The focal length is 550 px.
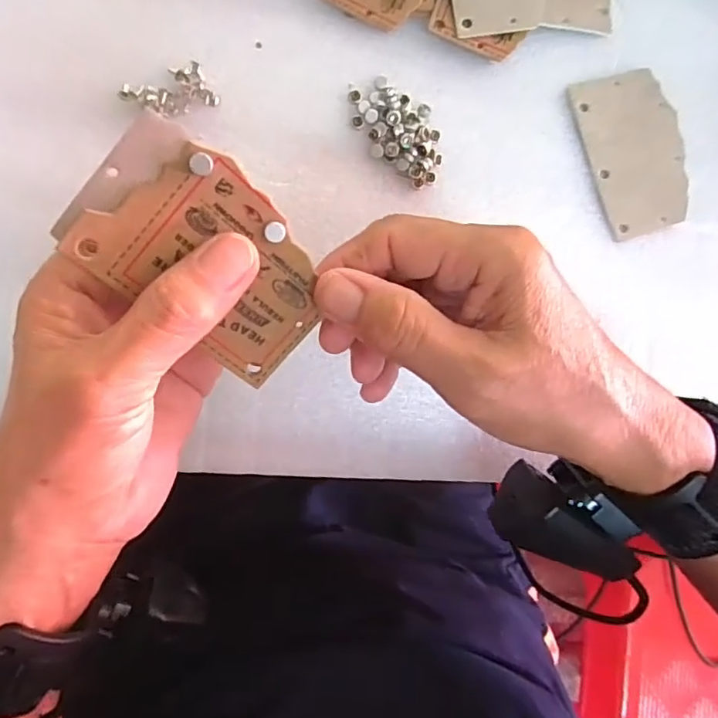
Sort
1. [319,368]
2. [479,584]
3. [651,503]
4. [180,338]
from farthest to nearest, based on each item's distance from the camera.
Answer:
[479,584], [319,368], [651,503], [180,338]

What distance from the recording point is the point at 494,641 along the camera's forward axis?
0.329 metres

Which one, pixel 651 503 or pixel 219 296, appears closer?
pixel 219 296

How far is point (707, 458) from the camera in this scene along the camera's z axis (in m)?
0.194

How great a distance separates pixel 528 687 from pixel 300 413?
0.660 ft

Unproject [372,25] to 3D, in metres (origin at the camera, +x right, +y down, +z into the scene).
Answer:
(0.007, -0.167, 0.277)

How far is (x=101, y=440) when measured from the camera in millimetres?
164

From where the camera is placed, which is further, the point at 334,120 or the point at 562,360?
the point at 334,120

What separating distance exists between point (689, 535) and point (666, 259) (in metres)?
0.158

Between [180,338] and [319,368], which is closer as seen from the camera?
[180,338]

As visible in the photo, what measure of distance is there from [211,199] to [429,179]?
0.449 feet

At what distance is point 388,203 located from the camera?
10.84 inches

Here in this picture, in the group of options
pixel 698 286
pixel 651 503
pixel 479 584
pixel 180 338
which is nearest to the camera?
pixel 180 338

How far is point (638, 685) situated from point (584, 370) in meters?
0.578

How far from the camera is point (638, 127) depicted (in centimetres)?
29.6

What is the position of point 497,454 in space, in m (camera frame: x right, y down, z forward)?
(0.069, 0.048, 0.278)

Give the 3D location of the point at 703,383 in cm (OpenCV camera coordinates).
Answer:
(18.2, 1.3, 29.3)

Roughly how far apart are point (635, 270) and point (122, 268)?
25.4 centimetres

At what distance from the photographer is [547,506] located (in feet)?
0.748

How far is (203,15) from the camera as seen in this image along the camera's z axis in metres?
0.268

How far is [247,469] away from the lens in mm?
262

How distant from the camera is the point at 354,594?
31.8 centimetres

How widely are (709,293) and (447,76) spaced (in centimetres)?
18.3
